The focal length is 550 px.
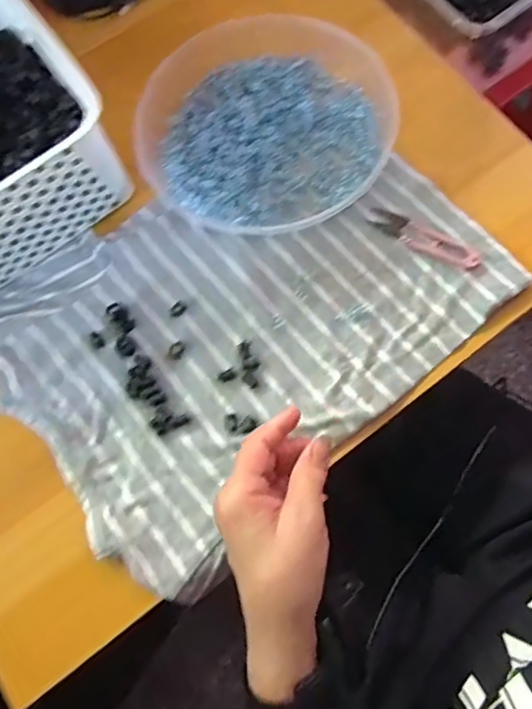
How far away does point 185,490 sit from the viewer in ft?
1.46

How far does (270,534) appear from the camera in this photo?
335 millimetres

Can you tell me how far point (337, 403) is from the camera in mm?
437

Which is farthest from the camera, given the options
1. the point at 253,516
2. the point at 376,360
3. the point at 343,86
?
the point at 343,86

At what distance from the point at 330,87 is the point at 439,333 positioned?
257 mm

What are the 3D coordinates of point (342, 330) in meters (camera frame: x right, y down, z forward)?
(0.065, -0.020, 0.450)

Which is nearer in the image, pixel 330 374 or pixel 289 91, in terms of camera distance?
pixel 330 374

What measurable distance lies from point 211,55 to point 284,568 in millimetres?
449

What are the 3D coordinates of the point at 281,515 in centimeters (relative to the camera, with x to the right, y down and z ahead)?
(1.1, 9.5, 34.2)

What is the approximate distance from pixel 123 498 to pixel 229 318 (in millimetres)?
160

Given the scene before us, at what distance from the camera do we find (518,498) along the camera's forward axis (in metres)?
0.47

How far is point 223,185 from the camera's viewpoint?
47.7cm

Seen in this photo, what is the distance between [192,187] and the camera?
1.584 feet

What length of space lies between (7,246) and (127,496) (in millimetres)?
217

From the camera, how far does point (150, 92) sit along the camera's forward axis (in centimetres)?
48.4

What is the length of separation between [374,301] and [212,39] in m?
0.29

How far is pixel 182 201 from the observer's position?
1.573ft

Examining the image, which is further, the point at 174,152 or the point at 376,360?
the point at 174,152

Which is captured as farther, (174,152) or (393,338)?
(174,152)

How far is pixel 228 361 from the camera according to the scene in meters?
0.46

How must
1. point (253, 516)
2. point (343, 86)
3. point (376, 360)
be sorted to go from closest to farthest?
1. point (253, 516)
2. point (376, 360)
3. point (343, 86)

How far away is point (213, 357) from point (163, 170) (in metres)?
0.17

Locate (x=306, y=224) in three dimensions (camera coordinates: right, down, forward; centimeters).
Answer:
(3.5, -11.2, 45.8)
